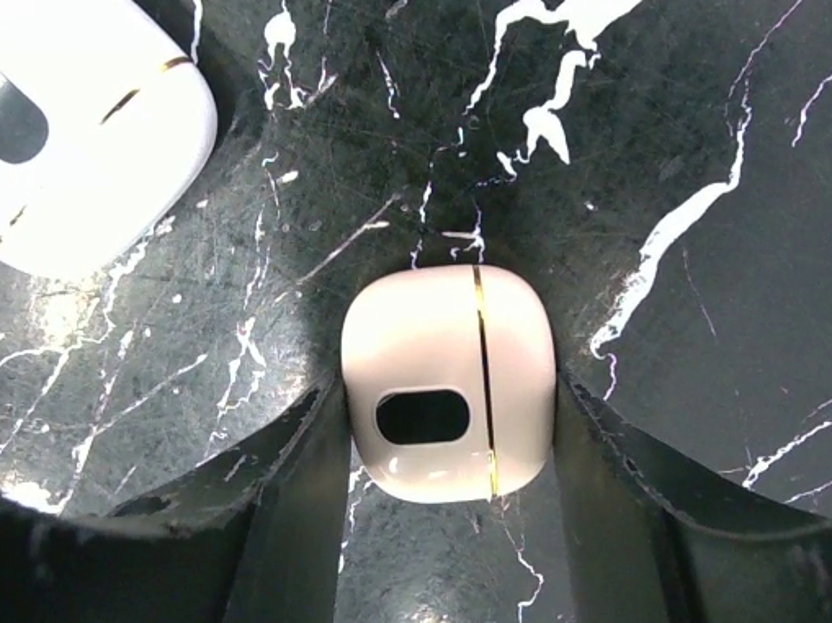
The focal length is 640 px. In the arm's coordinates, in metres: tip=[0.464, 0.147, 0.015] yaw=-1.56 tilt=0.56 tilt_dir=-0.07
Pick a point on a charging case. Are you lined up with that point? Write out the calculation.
Charging case: pixel (74, 118)
Spot straight below the gripper: (453, 381)
Gap right in the image: about -0.064 m
Gap up in the image: about 0.061 m
Image right, in the arm's axes = (cos(yaw), sin(yaw)) = (cos(-1.56), sin(-1.56)) = (0.011, -1.000)
Image up, in the arm's axes = (-sin(yaw), cos(yaw)) = (1.000, 0.011)
Move = gap right * image right + gap up * image up = -0.064 * (0.011, -1.000) + 0.061 * (1.000, 0.011) = (0.060, 0.065) m
Goal = tip + move = (0.464, 0.147) + (0.060, 0.065) = (0.524, 0.212) m
Length of the move = sqrt(0.060^2 + 0.065^2) = 0.088 m
Lined up (within 0.02 m)? 0.088 >= 0.02, so no
